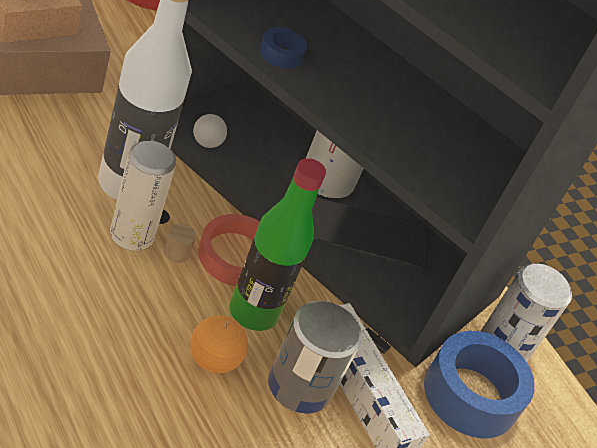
(1) How far does the cylinder at (x=179, y=243) lie from the point of view of this shot (meters)? A rough figure will do. Just the number.
Solution: 1.3
(2) Need to know the nearer one: pixel (x=289, y=340) or the ball at (x=210, y=131).
Solution: pixel (x=289, y=340)
(3) How far away from the viewer does the bottle at (x=278, y=252) sit (meters)? A rough figure will do. Just the number.
Solution: 1.2
(4) Which sits in front relative to the camera, pixel (x=400, y=257) or pixel (x=596, y=18)?
Solution: pixel (x=596, y=18)
(5) quick check: pixel (x=97, y=74) or pixel (x=154, y=177) closer to cam?
Solution: pixel (x=154, y=177)
(6) What's the depth to pixel (x=450, y=323) (meters)? A rough figure will do. Just the number.
Solution: 1.3
(7) Please verify whether the lens is less than 2.7 m from pixel (x=370, y=115).
Solution: Yes
